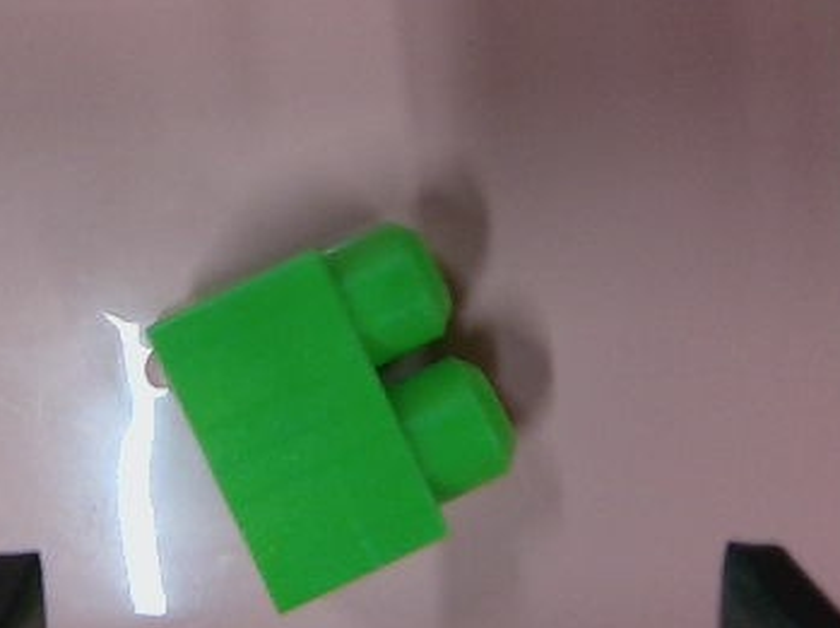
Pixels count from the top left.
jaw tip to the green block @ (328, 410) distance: 6.7 cm
